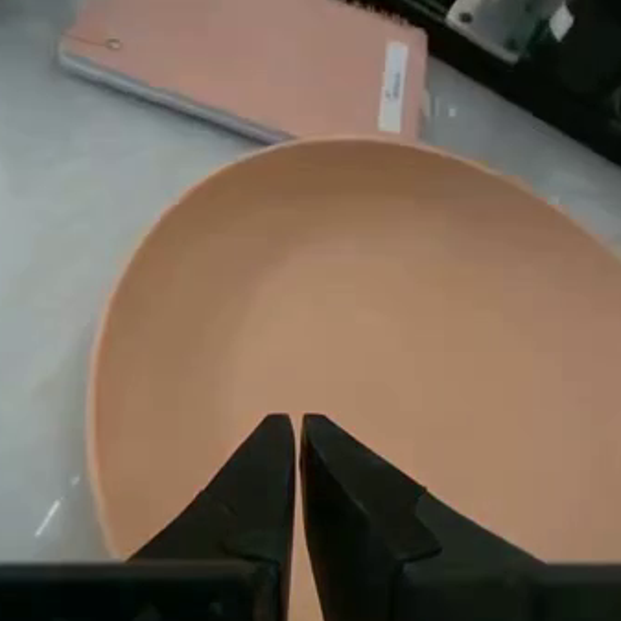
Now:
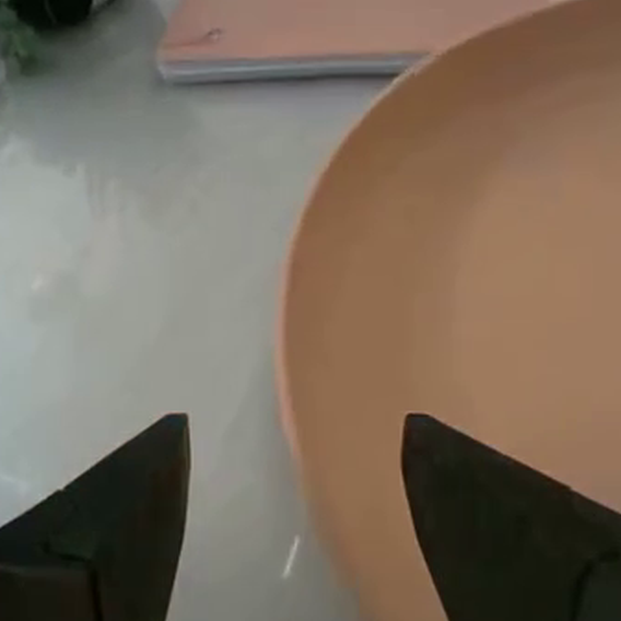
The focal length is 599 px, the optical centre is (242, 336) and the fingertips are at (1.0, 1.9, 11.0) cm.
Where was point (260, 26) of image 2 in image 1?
[157, 54]
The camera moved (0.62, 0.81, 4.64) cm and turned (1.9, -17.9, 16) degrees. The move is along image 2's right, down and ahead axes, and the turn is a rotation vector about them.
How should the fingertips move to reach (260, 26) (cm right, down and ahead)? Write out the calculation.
Same point in image 1: (157, 54)
Lens distortion: small
Corrected for the turn = (157, 54) rotated by (-1.9, 17.9, -16) degrees = (273, 89)
Shift in y = 89 − 26 = 63 px
Pixels from centre = 89 − 336 = -247 px
Depth = (focal length × move down − pixels from centre × move ahead) ÷ shift = (599 × 0.81 − (-247) × 4.64) ÷ 63 = (485.19 − (-1146.08)) ÷ 63 = 1631.27 ÷ 63 = 25.9 cm
Right of the camera = (x − centre x) × depth ÷ focal length = (260 − 242) × 25.9 ÷ 599 = 0.8 cm
Down from the camera = (y − centre y) × depth ÷ focal length = (26 − 336) × 25.9 ÷ 599 = -13.4 cm
Offset = (right, down, depth) − fingertips = (0.8, -13.4, 25.9) − (1.0, 1.9, 11.0) = (-0.2, -15.3, 14.9) cm
Between the fingers? no
